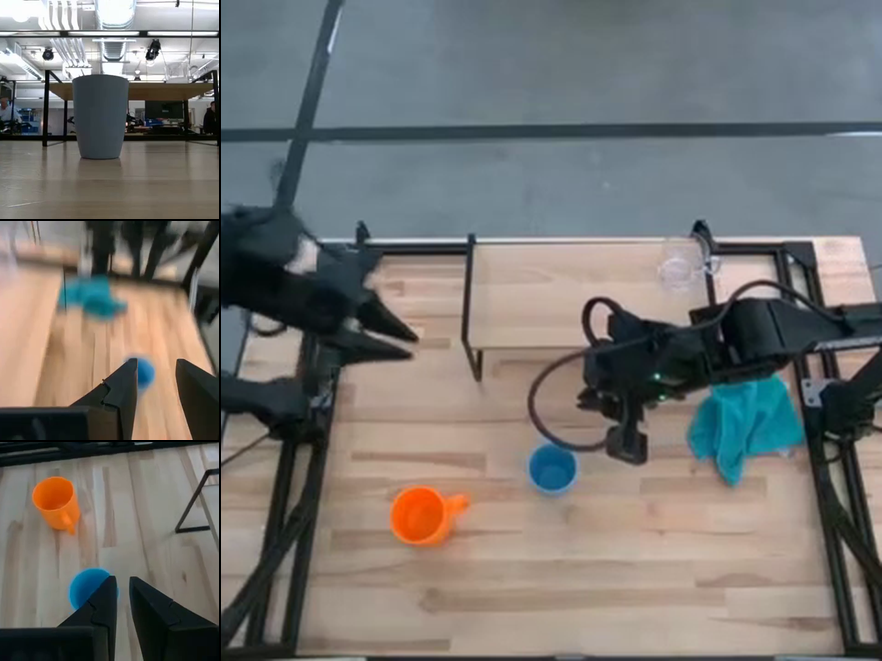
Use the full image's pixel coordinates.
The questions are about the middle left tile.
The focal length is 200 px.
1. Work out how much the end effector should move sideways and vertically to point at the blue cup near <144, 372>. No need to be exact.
0 inches to the left / 7 inches down
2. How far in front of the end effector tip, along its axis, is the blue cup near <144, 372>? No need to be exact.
approx. 11 inches
